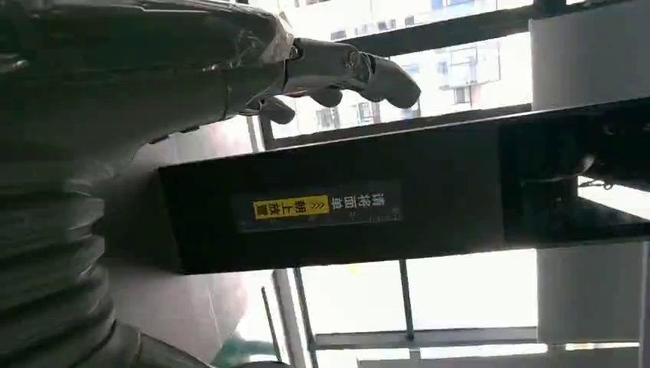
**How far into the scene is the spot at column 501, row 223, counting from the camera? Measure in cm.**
In camera coordinates, the spot at column 501, row 223 has a depth of 34.8 centimetres.

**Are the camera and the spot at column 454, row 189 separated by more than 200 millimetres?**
yes

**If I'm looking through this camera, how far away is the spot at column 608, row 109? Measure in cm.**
The camera sees the spot at column 608, row 109 at a depth of 30.9 centimetres.

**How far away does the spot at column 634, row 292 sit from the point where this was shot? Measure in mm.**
The z-distance from the camera to the spot at column 634, row 292 is 1742 millimetres.

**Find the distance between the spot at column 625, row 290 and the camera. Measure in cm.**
The depth of the spot at column 625, row 290 is 175.2 centimetres.

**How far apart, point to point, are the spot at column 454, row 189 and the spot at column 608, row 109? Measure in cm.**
distance from the spot at column 454, row 189 to the spot at column 608, row 109 is roughly 16.0 centimetres

